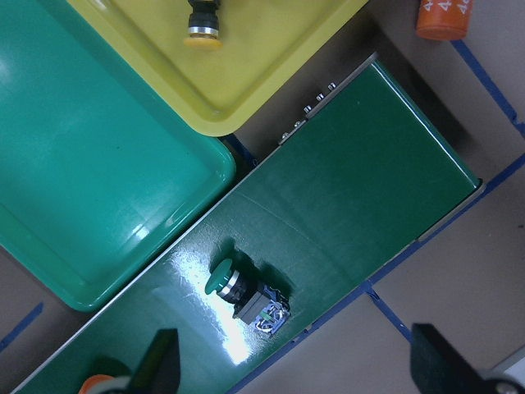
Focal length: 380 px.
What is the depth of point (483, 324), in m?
0.441
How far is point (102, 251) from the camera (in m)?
0.406
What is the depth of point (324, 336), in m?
0.441
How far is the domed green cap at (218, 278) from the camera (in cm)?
35.2
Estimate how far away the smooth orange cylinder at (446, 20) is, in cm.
31.4
